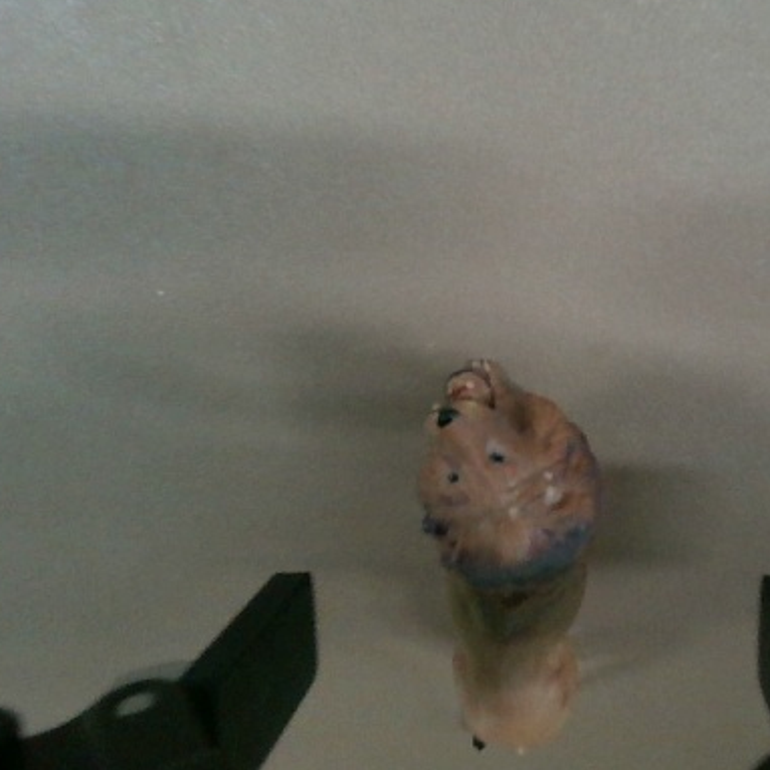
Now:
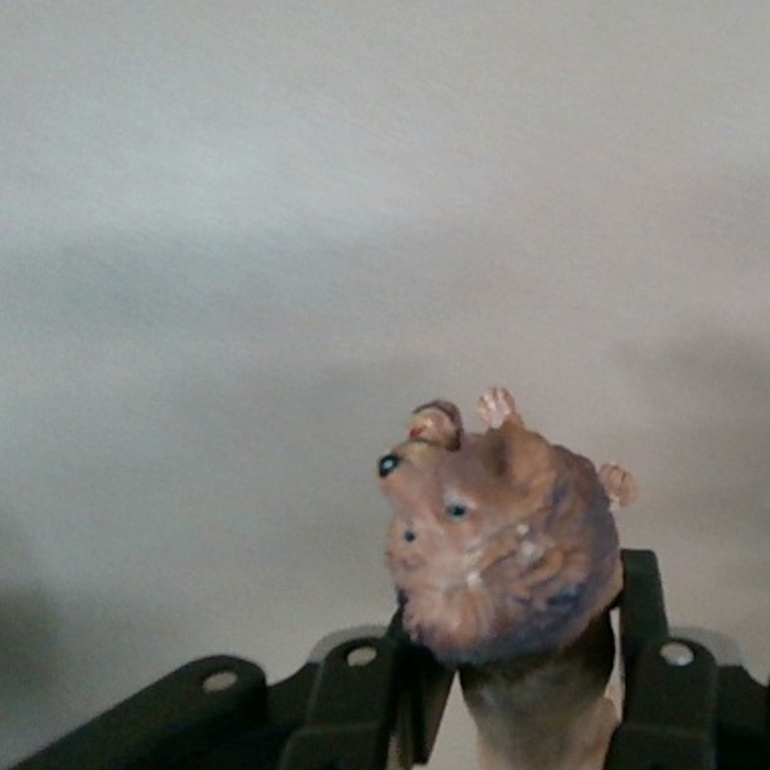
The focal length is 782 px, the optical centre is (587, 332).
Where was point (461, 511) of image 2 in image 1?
moved
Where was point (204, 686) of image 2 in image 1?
on the gripper
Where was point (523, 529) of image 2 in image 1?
moved
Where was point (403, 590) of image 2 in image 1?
on the gripper
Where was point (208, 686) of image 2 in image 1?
on the gripper
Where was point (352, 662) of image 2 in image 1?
on the gripper
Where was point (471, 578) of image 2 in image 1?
moved
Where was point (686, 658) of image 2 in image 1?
on the gripper
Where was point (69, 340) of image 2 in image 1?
out of view
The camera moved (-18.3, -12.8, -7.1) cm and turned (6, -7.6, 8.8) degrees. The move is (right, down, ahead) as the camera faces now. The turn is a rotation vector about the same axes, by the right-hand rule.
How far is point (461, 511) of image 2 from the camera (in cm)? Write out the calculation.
Match in image 1: it moved, so can't triangulate
Depth ≈ 10.3 cm
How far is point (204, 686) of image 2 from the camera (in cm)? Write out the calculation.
Match in image 1: it moves with the camera, so can't triangulate
Depth ≈ 10.8 cm
